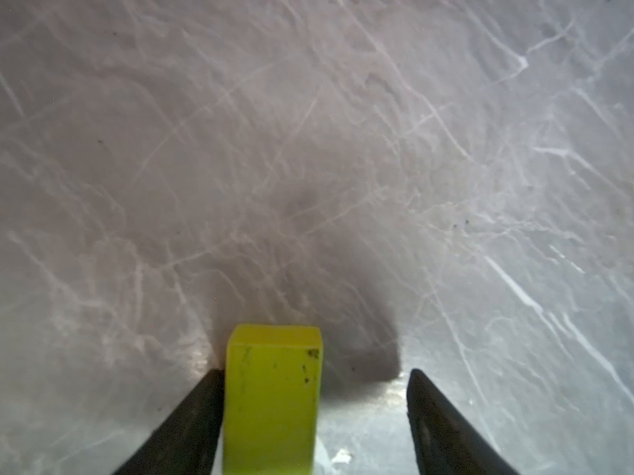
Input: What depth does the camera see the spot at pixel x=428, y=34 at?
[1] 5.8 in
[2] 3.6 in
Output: 2
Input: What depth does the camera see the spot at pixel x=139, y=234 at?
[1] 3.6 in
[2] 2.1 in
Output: 1
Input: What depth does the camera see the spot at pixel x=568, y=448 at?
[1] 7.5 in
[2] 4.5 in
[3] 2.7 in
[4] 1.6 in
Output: 2
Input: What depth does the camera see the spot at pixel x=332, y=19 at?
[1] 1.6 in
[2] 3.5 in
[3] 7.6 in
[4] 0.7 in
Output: 2
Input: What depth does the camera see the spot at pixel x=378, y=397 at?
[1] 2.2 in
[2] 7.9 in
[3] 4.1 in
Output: 3
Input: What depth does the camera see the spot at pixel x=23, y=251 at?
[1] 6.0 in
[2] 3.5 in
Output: 2
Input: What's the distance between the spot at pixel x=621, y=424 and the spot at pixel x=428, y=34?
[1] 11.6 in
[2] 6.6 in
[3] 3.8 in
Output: 2
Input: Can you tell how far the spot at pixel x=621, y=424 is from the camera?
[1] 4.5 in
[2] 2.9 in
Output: 1
